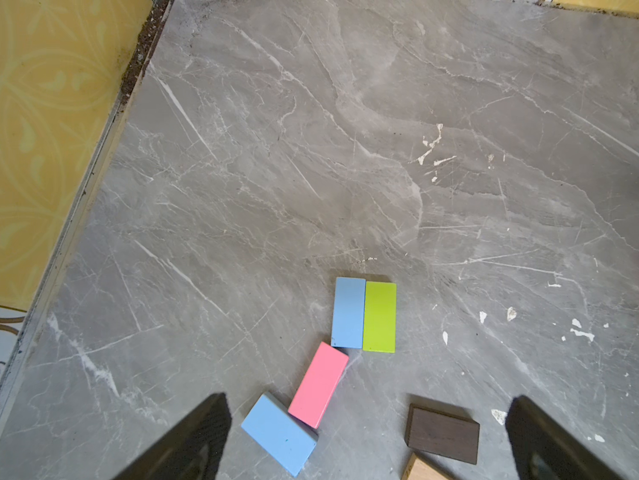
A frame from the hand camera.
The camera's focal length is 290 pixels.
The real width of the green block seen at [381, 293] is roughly 1.2 inches.
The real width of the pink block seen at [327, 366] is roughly 1.1 inches.
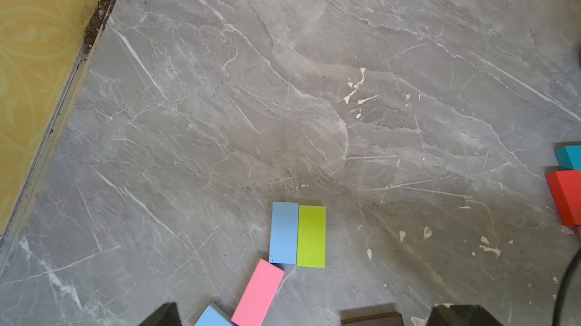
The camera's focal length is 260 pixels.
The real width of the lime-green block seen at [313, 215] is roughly 1.2 inches.
